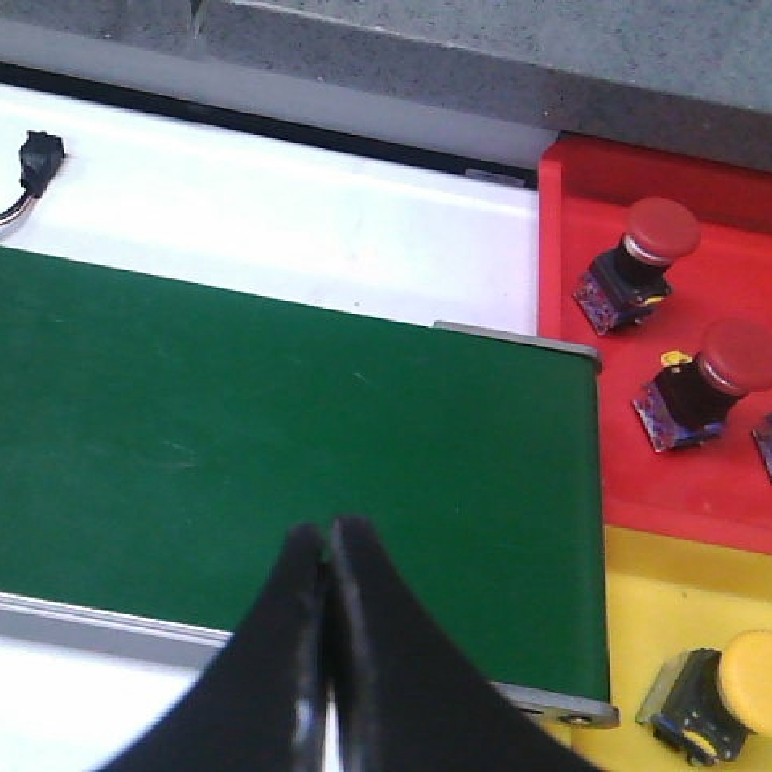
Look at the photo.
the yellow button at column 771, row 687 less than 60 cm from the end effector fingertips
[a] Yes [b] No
[a] Yes
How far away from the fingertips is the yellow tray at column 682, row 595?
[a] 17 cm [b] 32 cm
[b] 32 cm
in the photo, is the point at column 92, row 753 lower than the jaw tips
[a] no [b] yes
[b] yes
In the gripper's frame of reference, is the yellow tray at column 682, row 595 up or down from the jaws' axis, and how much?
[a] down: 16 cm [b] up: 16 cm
[a] down: 16 cm
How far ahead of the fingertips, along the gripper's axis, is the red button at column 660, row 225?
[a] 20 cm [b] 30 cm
[b] 30 cm
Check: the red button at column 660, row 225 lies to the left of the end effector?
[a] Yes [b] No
[b] No
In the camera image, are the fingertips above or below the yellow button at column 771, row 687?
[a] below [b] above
[b] above
